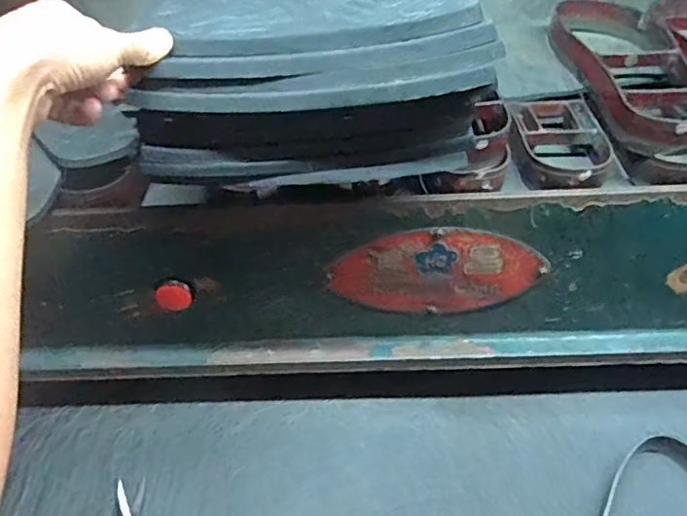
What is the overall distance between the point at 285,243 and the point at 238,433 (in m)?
0.271

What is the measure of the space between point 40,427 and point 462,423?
21.19 inches

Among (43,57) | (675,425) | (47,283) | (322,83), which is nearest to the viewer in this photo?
(43,57)

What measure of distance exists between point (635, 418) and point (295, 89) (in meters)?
0.591

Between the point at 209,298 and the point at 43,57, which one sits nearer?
the point at 43,57

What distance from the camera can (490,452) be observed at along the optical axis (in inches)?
26.67

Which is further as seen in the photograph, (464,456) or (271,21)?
(464,456)

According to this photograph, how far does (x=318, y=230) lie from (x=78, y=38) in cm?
30.0

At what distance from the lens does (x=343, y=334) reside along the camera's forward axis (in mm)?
673

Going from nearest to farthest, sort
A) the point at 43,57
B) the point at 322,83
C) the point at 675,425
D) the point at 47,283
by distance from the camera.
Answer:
the point at 43,57 < the point at 322,83 < the point at 47,283 < the point at 675,425

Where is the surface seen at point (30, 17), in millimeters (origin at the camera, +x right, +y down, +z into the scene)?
(-185, -142, 334)

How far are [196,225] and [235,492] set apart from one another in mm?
314

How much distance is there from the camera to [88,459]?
689mm

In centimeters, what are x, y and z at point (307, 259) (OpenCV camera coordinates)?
(-3.8, 0.2, 61.0)

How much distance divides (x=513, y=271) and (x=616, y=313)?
0.149 m

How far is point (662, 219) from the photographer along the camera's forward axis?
1.854 feet

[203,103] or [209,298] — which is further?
[209,298]

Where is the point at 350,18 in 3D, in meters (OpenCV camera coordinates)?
(0.006, -0.185, 0.436)

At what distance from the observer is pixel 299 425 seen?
2.335 feet

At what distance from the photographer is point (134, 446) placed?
704 mm

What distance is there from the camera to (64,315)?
64.7cm

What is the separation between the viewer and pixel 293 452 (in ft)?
2.257

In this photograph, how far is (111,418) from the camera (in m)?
0.732
